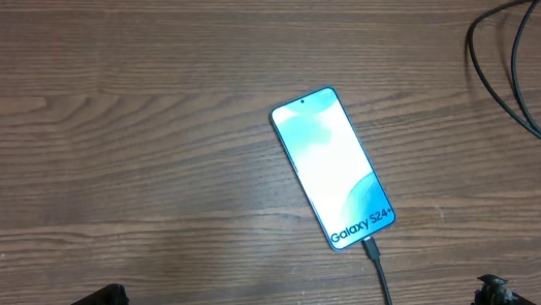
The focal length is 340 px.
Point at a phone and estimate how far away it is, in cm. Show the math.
Position in the image: (333, 168)
Opposite edges: (299, 98), (366, 237)
Span in the image = sqrt((366 - 299)^2 + (237 - 98)^2) = 154 px
True span: about 15.7 cm
Depth = focal length * true span / span in the image = 340 * 15.7 / 154 = 34.7 cm
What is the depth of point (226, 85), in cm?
34.6
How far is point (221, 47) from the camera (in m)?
0.351
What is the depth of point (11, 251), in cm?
29.9
